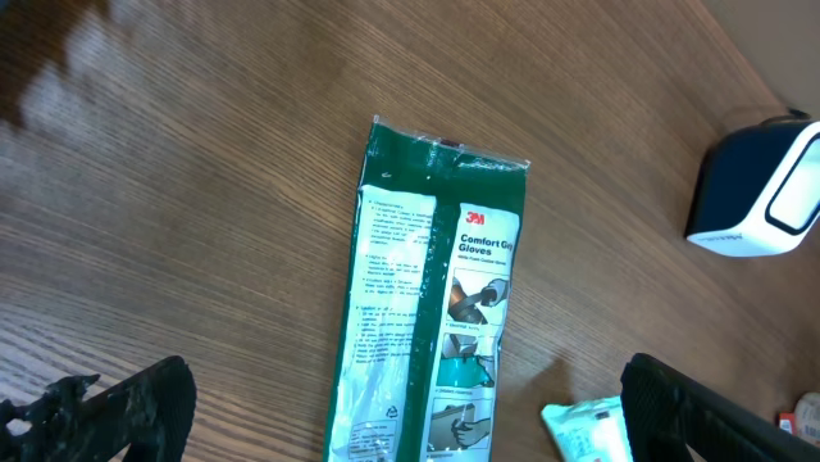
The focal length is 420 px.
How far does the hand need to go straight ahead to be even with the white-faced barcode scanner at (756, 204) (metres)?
Around 0.260 m.

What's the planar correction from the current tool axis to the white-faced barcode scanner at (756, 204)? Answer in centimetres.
Right 30.0 cm and down 6.3 cm.

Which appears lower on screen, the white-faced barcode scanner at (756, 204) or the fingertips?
The fingertips.

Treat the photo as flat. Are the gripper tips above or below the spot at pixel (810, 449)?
Above.

